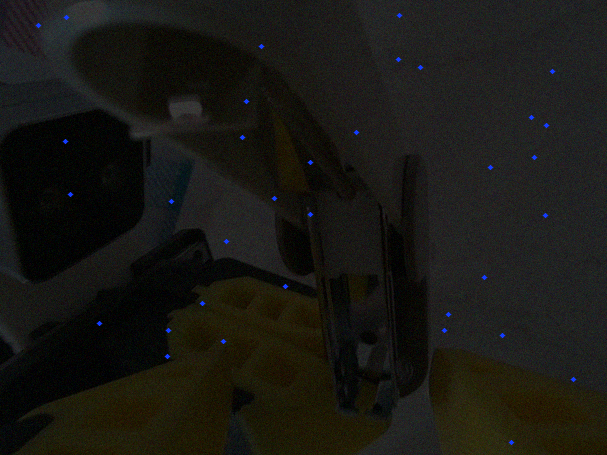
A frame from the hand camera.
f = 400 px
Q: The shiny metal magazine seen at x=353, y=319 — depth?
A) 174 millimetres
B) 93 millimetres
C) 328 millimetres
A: B
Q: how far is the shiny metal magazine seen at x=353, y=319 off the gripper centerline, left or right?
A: Right 6 millimetres.
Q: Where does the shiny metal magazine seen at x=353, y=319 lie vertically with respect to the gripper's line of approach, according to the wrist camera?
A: Up 11 millimetres.
